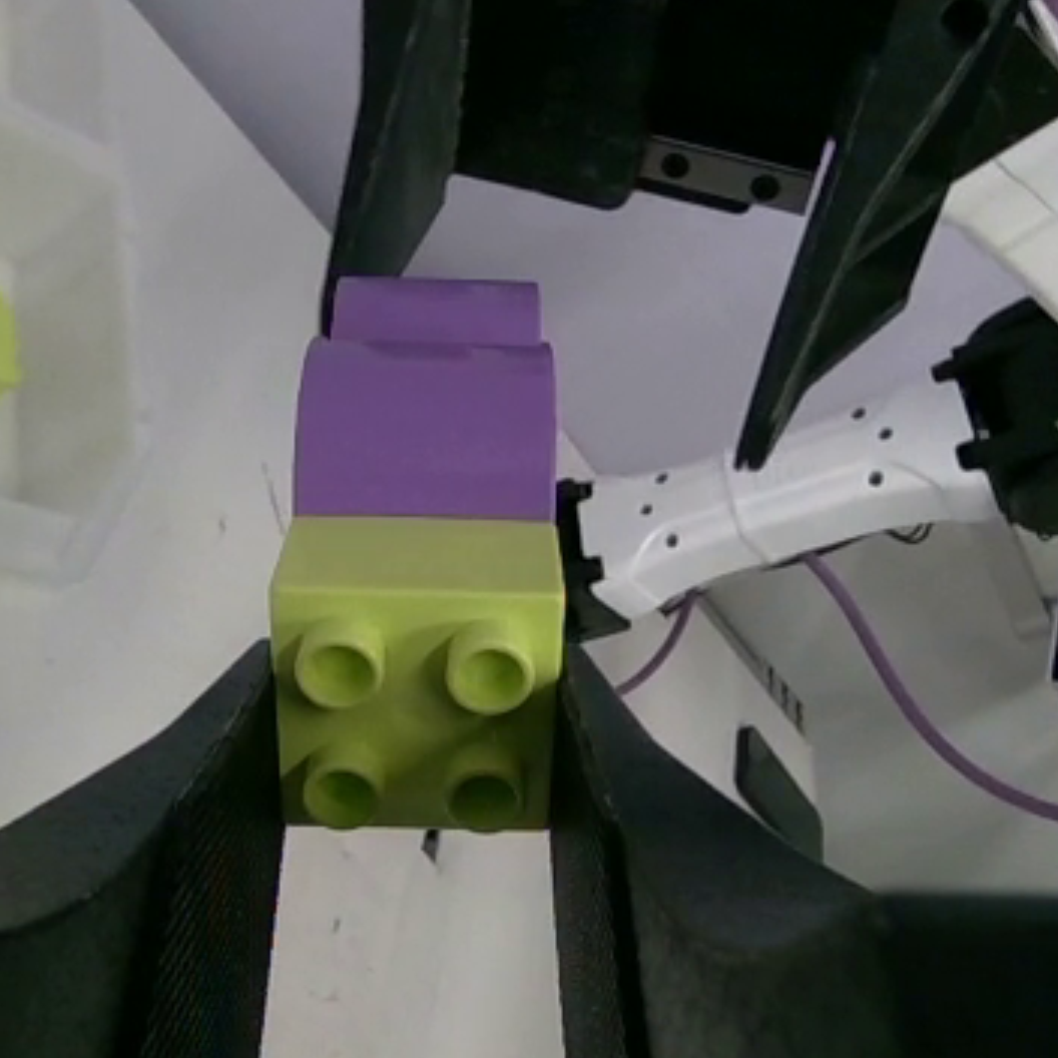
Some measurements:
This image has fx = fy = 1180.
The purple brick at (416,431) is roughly 2.1 cm across.
